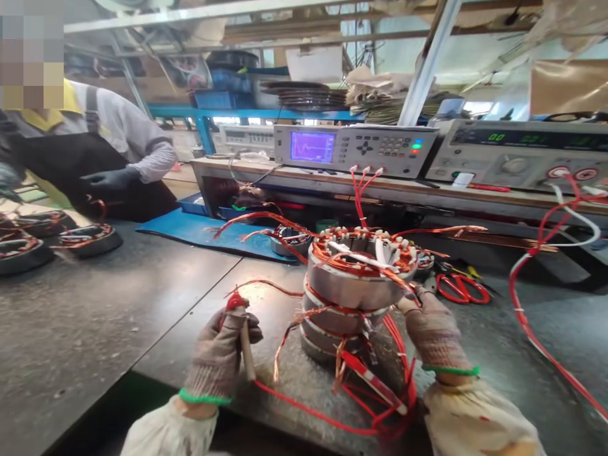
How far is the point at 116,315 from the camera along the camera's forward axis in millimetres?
417

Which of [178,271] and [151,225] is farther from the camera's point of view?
[151,225]

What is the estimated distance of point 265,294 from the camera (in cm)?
48.6

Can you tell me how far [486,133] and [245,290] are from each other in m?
0.71

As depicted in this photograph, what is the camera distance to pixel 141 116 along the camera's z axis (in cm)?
68.7

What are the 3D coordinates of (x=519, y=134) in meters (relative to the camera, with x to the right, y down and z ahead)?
(0.439, -0.253, 0.415)

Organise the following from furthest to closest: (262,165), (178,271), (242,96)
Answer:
(242,96), (262,165), (178,271)

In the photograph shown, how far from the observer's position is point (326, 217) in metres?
0.85

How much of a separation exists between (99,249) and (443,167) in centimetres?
96.7

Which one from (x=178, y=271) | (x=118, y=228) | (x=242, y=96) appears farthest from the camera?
(x=242, y=96)

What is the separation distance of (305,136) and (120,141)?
0.66m

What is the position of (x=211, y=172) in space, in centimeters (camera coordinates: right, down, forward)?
(-29.4, -23.5, 64.3)

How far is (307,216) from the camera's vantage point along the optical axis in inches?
33.49

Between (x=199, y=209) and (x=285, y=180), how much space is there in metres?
0.43

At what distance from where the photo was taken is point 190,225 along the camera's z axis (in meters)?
0.74

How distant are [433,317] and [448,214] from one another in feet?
1.01

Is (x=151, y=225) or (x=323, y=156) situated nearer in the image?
(x=323, y=156)

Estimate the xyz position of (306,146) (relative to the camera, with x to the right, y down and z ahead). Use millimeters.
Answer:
(7, -290, 546)

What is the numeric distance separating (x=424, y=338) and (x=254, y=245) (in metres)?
0.47

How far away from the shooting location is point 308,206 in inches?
35.19

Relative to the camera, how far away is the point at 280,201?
2.938 feet

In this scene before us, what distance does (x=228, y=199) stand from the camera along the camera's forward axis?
762 mm
